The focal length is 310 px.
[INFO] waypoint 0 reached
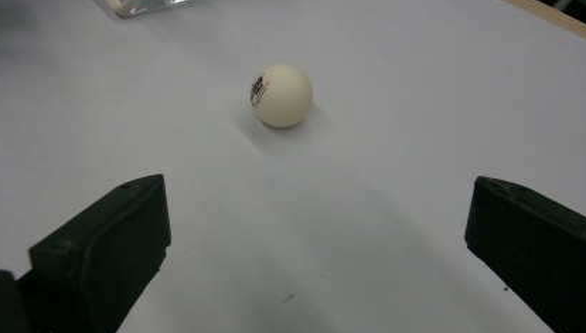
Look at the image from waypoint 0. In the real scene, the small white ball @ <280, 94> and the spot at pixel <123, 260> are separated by 131 mm, point to point.
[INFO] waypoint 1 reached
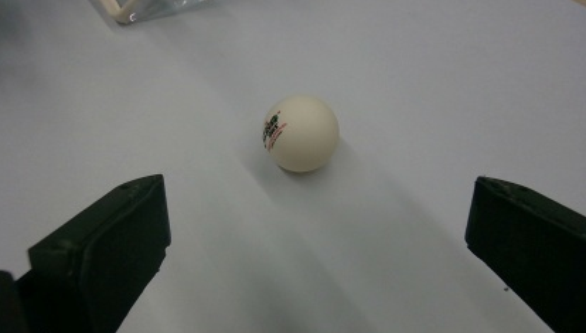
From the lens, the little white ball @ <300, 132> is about 143 mm away.
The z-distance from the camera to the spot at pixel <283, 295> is 137 mm.
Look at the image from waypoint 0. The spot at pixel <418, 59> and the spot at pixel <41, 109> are 281 mm apart.
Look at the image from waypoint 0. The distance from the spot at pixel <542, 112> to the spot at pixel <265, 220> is 230 mm.
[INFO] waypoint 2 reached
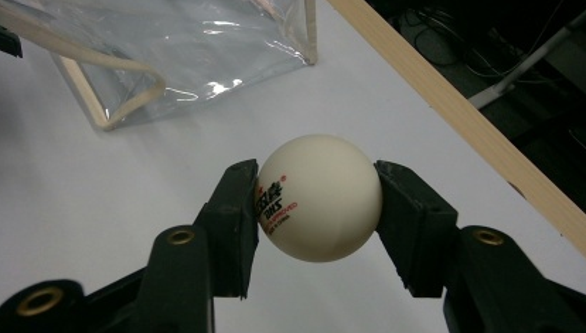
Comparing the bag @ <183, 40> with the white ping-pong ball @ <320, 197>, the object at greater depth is the bag.
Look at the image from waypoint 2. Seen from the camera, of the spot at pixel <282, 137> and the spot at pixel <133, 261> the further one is the spot at pixel <282, 137>.
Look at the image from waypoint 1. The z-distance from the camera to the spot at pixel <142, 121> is 181 mm.
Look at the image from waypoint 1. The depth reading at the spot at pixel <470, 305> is 140 mm.
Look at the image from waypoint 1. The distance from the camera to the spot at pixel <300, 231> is 153 mm.
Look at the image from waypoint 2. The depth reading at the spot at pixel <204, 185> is 271 mm.
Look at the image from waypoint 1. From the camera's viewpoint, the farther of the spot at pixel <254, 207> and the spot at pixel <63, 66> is the spot at pixel <63, 66>.
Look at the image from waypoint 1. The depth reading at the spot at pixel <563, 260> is 65 mm.
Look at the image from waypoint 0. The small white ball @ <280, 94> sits 178 mm from the camera.
